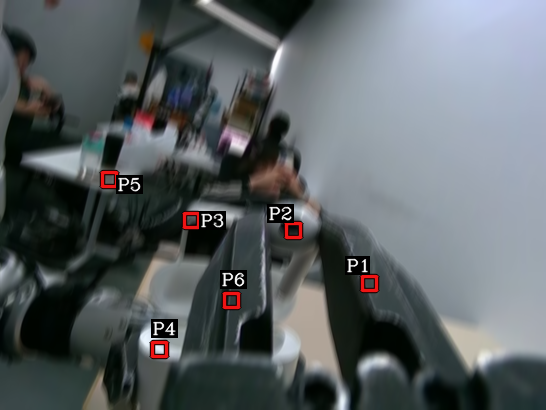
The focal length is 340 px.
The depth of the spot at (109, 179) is 1511 millimetres.
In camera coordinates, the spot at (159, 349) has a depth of 149 millimetres.
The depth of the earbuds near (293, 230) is 93 millimetres.
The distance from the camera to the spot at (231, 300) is 61 millimetres.
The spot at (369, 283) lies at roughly 65 millimetres from the camera.
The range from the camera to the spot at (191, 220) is 199 millimetres.
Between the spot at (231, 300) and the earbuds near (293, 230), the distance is 36 millimetres.
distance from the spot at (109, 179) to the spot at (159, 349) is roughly 1528 millimetres
